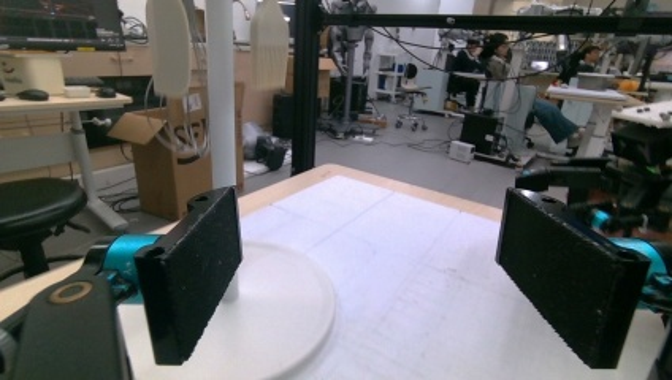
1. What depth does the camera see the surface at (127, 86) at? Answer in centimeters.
That's 232.3 centimeters.
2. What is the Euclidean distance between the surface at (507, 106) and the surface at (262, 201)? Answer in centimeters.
They're about 306.8 centimeters apart.
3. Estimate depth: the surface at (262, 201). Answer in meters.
Looks like 0.566 meters.
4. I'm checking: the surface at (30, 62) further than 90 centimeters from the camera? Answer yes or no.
yes
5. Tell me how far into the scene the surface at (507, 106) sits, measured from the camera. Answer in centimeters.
304.1 centimeters or so.
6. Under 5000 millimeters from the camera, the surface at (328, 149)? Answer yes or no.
yes
